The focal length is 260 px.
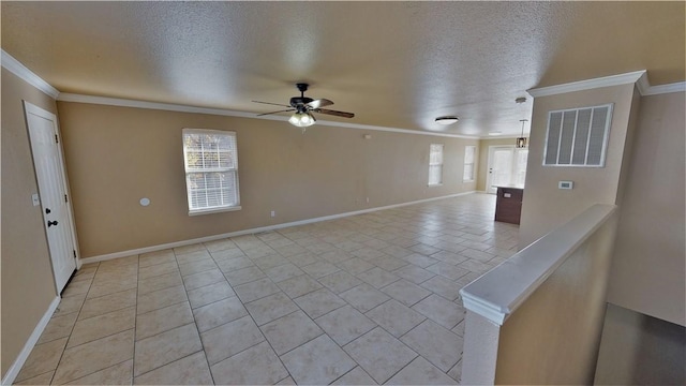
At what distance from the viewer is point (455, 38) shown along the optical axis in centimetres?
184

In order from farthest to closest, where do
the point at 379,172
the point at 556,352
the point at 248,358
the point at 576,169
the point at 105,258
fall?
the point at 379,172, the point at 105,258, the point at 576,169, the point at 248,358, the point at 556,352

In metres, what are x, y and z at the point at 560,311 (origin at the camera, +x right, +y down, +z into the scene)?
(1.28, 0.70, 1.52)

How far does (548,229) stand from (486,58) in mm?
2430

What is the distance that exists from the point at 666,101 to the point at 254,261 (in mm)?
5367

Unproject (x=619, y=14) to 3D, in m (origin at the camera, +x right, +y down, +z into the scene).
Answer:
(1.63, -1.05, 1.53)

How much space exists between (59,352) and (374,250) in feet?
11.6

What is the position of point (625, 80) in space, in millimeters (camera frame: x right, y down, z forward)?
(2857, -1133, 2615)

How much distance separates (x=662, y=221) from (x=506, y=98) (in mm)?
2221

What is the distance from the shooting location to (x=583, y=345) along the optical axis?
2.36 m

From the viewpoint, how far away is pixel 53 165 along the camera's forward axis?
3.04 m

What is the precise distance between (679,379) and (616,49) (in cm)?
409

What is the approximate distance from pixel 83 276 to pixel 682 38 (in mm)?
6304

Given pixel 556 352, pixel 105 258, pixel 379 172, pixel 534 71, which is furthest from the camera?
pixel 379 172

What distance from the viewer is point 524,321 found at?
1.09 metres

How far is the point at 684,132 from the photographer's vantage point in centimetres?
276

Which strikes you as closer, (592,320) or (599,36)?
(599,36)

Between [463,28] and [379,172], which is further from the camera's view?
[379,172]

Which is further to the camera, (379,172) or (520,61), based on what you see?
(379,172)

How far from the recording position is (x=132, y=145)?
3887 mm

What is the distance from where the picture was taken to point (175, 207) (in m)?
4.32

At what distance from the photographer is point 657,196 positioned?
2926 mm

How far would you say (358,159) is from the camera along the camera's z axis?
669cm
